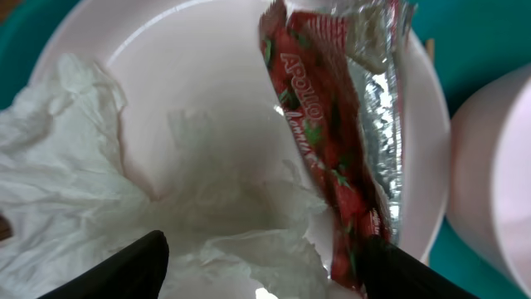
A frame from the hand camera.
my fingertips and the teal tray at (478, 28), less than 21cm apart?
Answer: yes
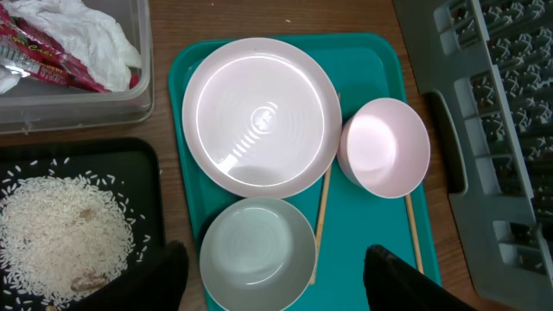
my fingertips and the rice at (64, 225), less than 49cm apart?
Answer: yes
